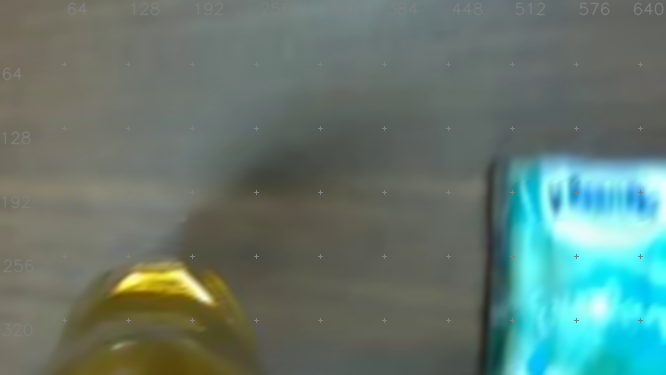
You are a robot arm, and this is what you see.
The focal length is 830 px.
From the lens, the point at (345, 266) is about 27 cm away.
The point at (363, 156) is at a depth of 27 cm.
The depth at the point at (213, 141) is 27 cm.
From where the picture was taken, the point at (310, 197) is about 27 cm away.
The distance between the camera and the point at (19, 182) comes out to 27 cm.
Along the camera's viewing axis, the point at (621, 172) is 24 cm out.
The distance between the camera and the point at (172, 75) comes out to 27 cm.
